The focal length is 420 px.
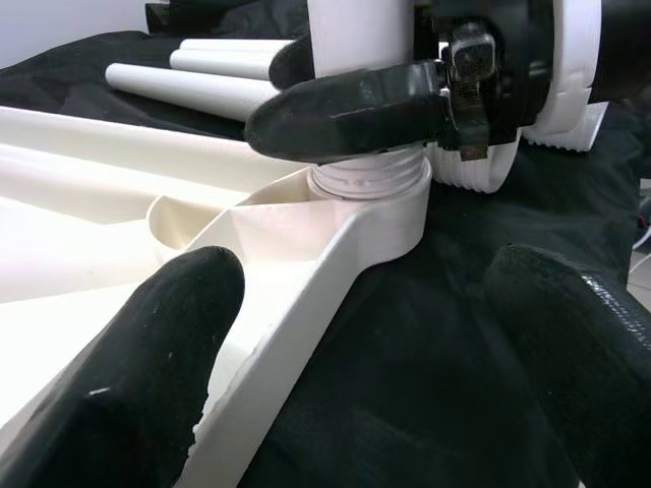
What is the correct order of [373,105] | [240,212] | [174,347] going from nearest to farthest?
[174,347], [373,105], [240,212]

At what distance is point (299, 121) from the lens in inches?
4.97

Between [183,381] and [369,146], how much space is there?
0.277 ft

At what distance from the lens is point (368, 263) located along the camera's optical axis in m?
0.185

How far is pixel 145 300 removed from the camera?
0.068m

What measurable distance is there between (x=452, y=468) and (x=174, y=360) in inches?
3.88

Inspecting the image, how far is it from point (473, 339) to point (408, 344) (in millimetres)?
26

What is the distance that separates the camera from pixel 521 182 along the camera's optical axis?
9.29 inches

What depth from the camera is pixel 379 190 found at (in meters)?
0.163

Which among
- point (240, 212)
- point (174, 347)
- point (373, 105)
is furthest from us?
point (240, 212)

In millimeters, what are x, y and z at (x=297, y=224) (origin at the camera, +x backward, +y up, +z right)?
(-172, 8, -13)

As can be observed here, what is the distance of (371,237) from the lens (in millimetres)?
176

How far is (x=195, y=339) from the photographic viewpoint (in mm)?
74

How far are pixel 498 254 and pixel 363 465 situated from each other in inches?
3.04

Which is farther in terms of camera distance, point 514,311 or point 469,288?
point 469,288

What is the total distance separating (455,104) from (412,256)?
91 millimetres

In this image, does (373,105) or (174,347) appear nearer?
(174,347)

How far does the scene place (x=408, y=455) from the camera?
0.421ft

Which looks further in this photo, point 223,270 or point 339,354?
point 339,354

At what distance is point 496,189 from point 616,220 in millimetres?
59

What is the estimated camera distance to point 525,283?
0.275 ft

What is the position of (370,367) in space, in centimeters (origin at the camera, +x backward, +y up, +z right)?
(-15.4, -4.6, 1.5)

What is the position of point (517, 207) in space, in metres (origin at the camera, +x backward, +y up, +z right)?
(-0.219, 0.019, 0.099)
